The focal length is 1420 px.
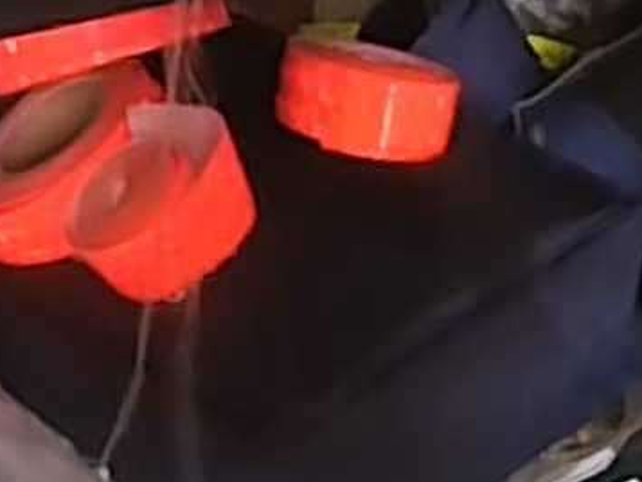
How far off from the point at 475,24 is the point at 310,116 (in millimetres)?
123

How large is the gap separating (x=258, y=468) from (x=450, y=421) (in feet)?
0.179

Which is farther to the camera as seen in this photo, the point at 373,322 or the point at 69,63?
the point at 69,63

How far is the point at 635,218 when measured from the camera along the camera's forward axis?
42.0 centimetres

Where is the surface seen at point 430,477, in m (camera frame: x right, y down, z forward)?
(0.030, 0.065, 0.387)

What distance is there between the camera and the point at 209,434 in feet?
1.208

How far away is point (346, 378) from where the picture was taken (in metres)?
0.377

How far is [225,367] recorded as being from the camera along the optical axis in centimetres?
39.7

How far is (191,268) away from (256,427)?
6.9 centimetres

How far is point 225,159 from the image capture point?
1.392 feet

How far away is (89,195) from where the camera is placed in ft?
1.428

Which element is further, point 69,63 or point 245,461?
point 69,63

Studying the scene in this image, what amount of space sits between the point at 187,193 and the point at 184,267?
22mm

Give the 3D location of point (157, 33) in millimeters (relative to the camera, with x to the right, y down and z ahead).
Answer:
(-53, -68, 473)

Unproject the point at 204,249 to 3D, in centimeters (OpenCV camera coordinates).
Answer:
(-3.4, 0.2, 42.2)

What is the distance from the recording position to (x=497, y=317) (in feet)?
1.271

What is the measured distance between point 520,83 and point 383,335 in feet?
0.628

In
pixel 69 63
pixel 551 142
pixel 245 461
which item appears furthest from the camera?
pixel 551 142

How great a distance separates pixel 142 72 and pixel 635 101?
19.0 centimetres

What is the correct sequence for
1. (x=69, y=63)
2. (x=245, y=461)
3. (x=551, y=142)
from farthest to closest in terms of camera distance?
1. (x=551, y=142)
2. (x=69, y=63)
3. (x=245, y=461)

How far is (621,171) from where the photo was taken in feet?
1.742

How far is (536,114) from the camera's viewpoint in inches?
20.99
